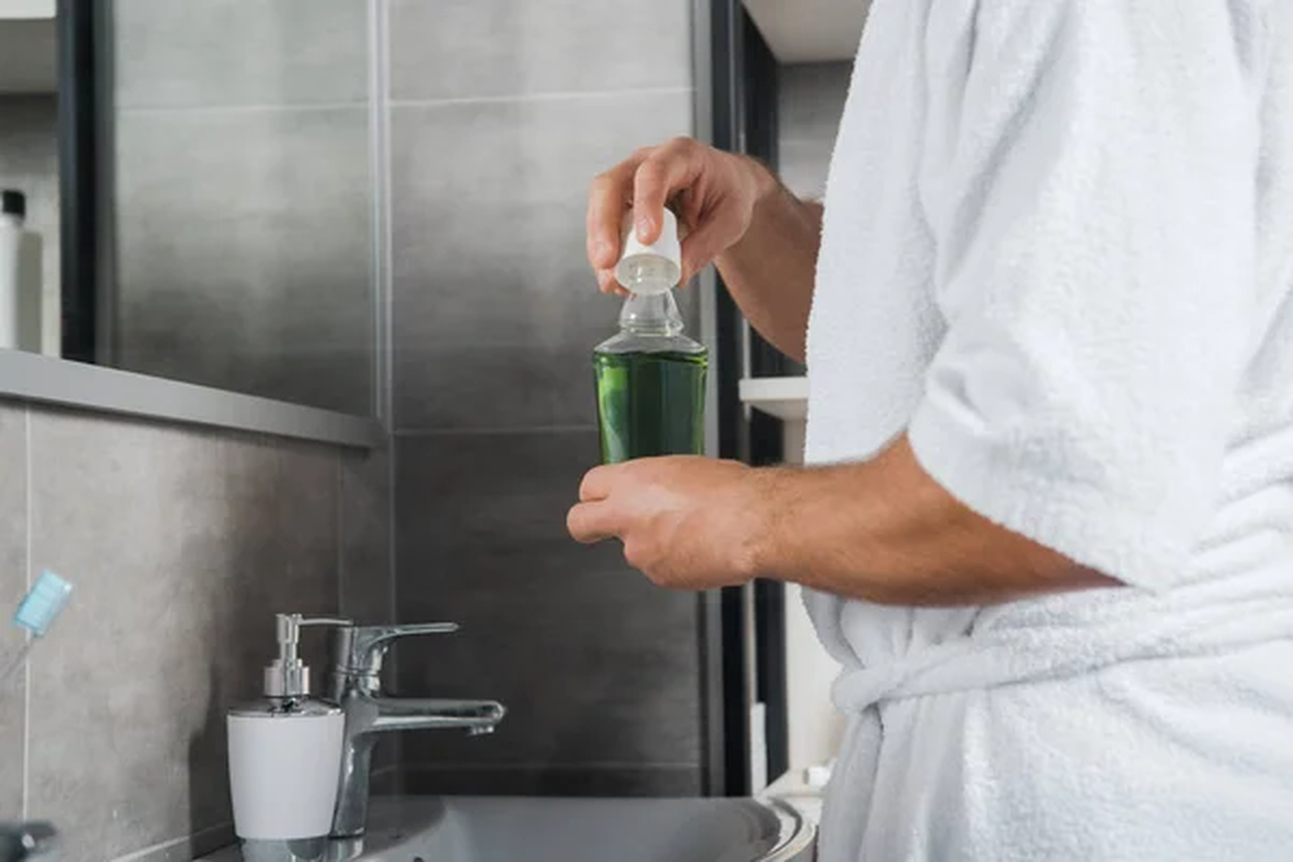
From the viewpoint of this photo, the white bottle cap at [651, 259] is 1480 mm away.
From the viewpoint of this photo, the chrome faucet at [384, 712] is 1740 mm away.
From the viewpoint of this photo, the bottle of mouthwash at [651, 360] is 1550 mm away.
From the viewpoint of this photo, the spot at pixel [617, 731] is 1989 mm away.
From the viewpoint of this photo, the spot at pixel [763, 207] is 1659 mm away.
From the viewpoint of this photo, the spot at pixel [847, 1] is 2036 mm away.
